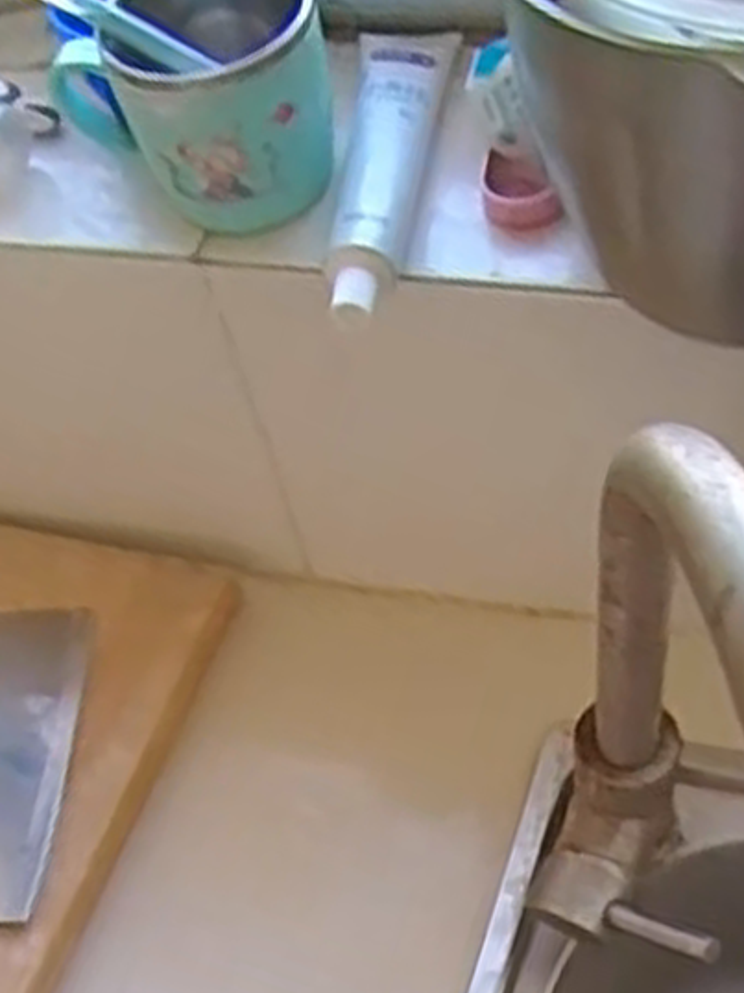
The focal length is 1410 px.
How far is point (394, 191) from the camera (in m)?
0.54
